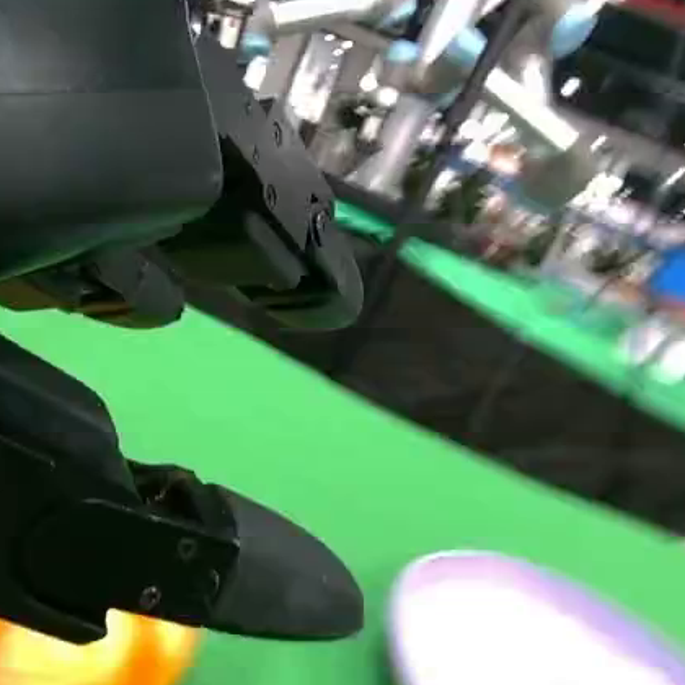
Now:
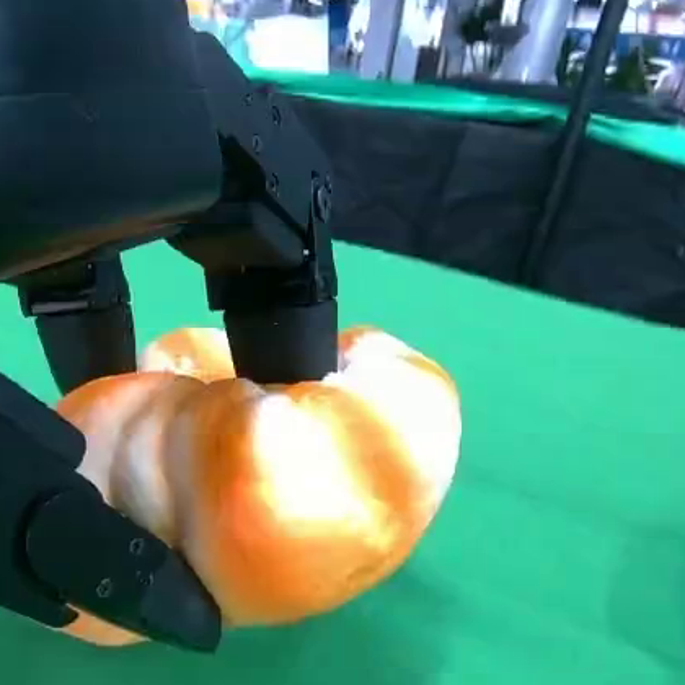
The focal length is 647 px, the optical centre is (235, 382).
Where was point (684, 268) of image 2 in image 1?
[454, 378]
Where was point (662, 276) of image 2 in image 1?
[438, 381]
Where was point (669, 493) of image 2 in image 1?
[368, 555]
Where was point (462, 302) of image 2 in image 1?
[267, 382]
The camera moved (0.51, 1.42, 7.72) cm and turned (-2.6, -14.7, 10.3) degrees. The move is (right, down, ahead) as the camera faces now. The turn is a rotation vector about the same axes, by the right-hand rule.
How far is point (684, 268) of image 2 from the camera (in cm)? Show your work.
In image 1: (454, 378)
Lens distortion: too large to triangulate
Depth ~ 82.1 cm
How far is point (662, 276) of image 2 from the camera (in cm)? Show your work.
In image 1: (438, 381)
Lens distortion: too large to triangulate
Depth ~ 83.7 cm
